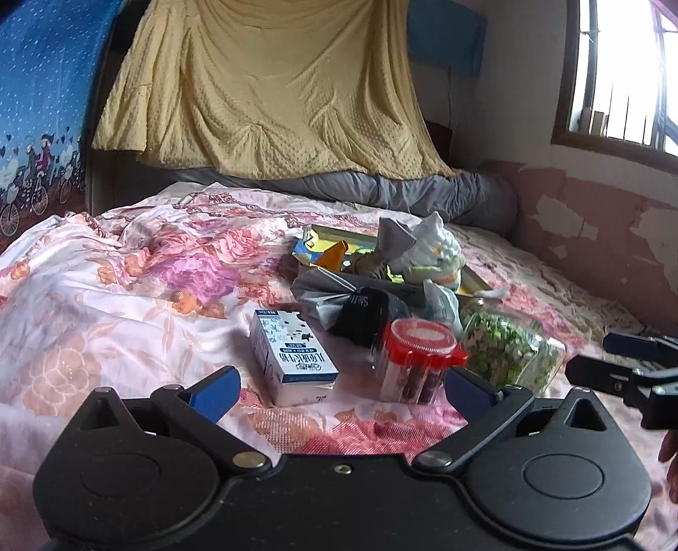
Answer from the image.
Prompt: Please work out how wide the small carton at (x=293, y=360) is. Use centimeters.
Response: Approx. 6.2 cm.

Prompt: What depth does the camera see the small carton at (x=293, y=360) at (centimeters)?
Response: Approx. 26.9 cm.

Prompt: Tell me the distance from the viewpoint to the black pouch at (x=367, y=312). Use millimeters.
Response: Approx. 370 mm.

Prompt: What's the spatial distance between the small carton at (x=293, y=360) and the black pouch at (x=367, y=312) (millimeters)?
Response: Approx. 129 mm.

